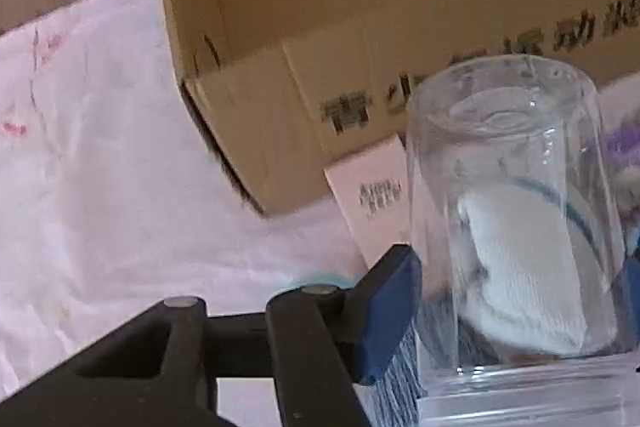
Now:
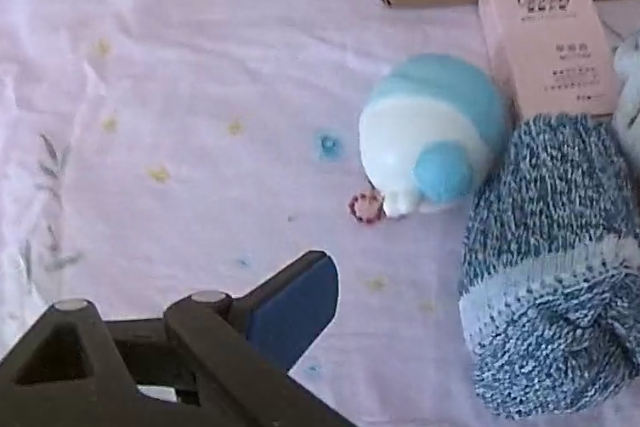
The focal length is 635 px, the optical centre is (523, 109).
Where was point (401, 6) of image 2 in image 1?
[276, 215]
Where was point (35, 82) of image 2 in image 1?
[24, 354]
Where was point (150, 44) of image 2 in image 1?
[98, 300]
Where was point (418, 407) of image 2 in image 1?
out of view
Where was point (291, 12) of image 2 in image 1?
[196, 242]
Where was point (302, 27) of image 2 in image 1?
[208, 255]
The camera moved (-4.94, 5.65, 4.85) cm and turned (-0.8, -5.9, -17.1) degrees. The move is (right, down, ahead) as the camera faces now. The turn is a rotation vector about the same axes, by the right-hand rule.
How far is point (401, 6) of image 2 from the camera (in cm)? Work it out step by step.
Match in image 1: (276, 215)
Lens distortion: too large to triangulate
Depth by eye ≈ 25.6 cm
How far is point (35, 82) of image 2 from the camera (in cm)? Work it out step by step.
Match in image 1: (24, 354)
Lens distortion: too large to triangulate
Depth by eye ≈ 21.2 cm
